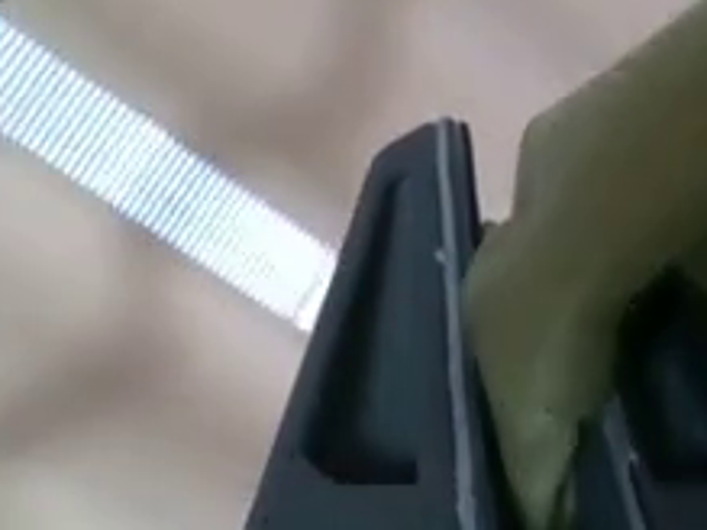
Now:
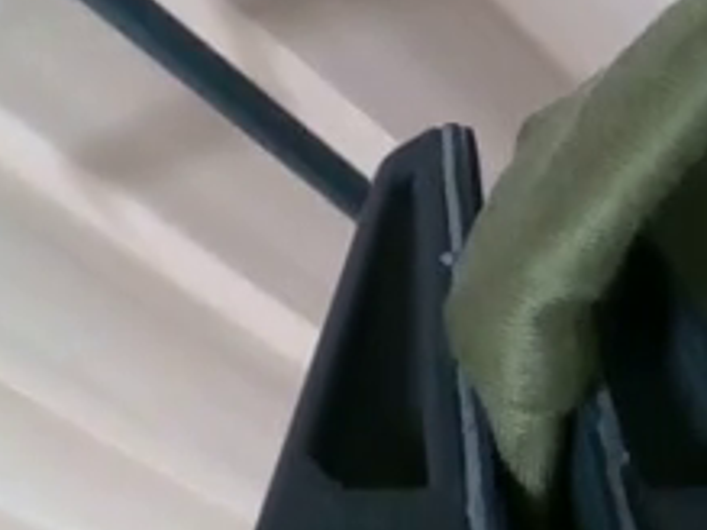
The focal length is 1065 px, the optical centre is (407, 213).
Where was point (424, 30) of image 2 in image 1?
[136, 455]
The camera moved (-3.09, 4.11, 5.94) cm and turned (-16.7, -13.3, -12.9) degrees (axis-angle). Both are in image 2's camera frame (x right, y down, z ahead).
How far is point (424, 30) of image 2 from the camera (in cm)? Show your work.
Match in image 1: (136, 455)
Lens distortion: small
With the camera's turn undone = (136, 455) rotated by (16.7, 13.3, 12.9) degrees = (380, 103)
Disparity in y = 103 − 30 = 73 px
Pixels from centre = 103 − 213 = -110 px
Depth = (focal length × move down − pixels from centre × move ahead) ÷ disparity = (1065 × 4.11 − (-110) × 5.94) ÷ 73 = (4377.15 − (-653.4)) ÷ 73 = 5030.55 ÷ 73 = 68.9 cm
